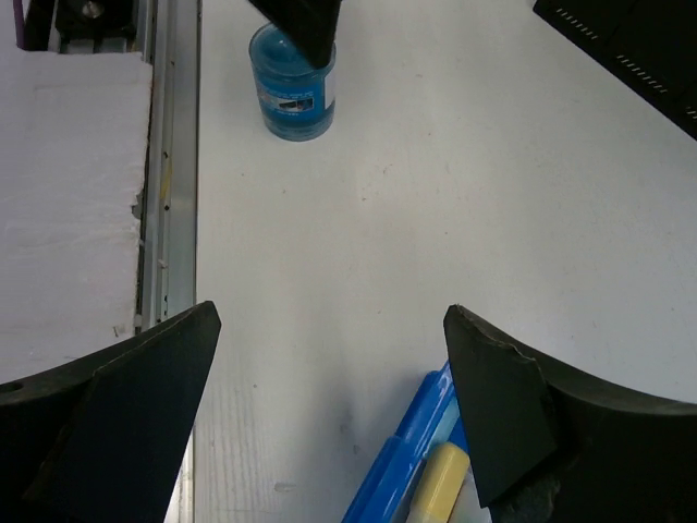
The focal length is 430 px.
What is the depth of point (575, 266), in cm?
34.1
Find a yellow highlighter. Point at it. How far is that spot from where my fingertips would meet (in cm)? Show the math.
Where the fingertips would meet: at (330, 315), depth ≈ 14.9 cm
Yellow highlighter: at (433, 498), depth ≈ 24.3 cm
Ahead = object depth − fingertip depth = 24.3 − 14.9 = 9.4 cm
Right of the fingertips ≈ 5.5 cm
Down from the fingertips ≈ 11.6 cm
Total distance = √(ahead² + right² + down²) = √(9.4² + 5.5² + 11.6²) = 15.9 cm
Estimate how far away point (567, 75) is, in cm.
41.2
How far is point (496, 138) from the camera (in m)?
0.380
